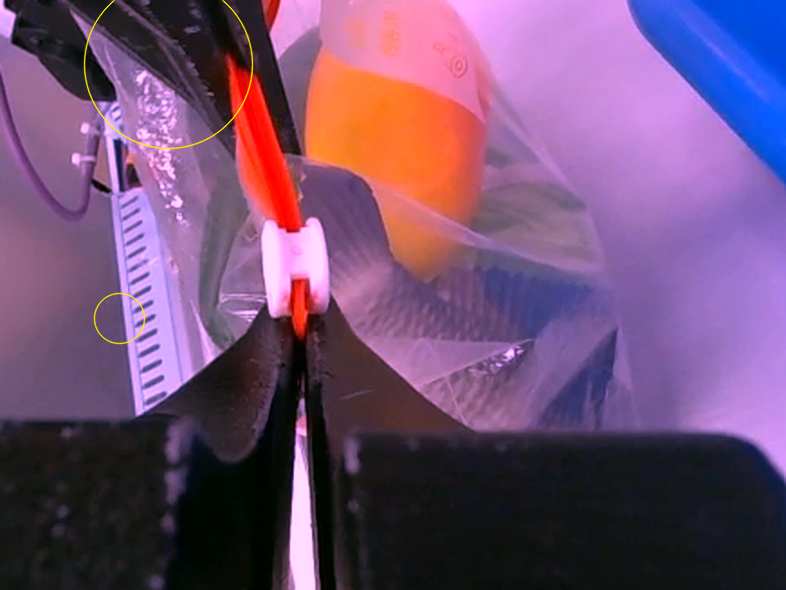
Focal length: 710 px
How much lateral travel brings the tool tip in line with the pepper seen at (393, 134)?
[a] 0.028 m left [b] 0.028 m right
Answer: b
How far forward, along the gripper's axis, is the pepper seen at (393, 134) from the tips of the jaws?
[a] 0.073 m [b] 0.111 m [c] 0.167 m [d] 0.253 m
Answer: a
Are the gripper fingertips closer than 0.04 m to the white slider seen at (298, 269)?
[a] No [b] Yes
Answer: b
